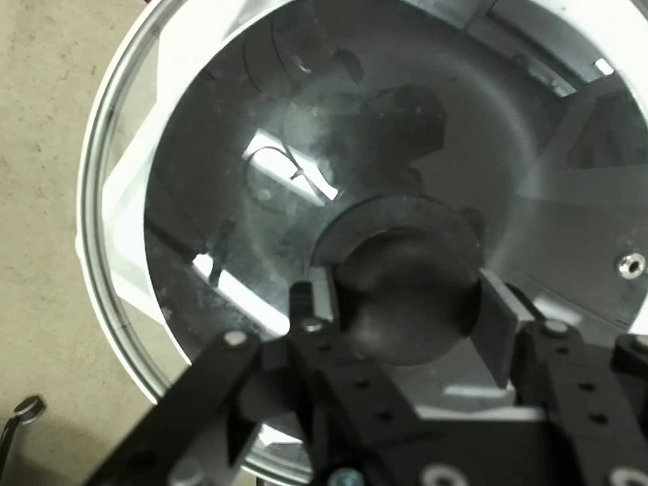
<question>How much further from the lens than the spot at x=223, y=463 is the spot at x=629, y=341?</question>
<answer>around 24 mm</answer>
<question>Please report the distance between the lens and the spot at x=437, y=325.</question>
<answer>around 162 mm</answer>
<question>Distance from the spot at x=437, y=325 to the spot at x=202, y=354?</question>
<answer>around 81 mm</answer>
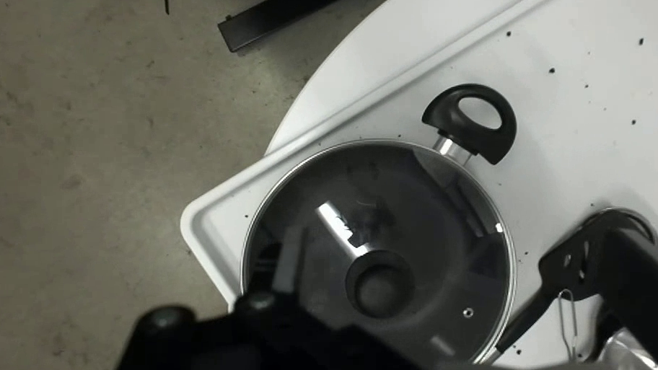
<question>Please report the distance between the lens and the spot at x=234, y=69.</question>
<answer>around 1396 mm</answer>
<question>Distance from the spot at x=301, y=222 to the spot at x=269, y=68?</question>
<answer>around 943 mm</answer>
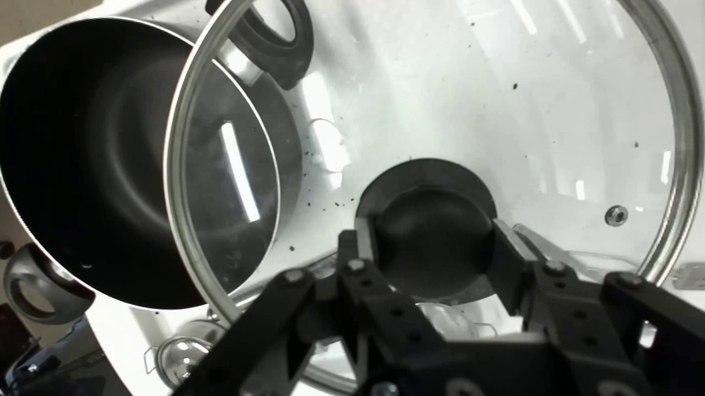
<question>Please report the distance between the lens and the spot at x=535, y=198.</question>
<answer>around 385 mm</answer>
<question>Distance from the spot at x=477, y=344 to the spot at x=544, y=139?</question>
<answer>around 317 mm</answer>
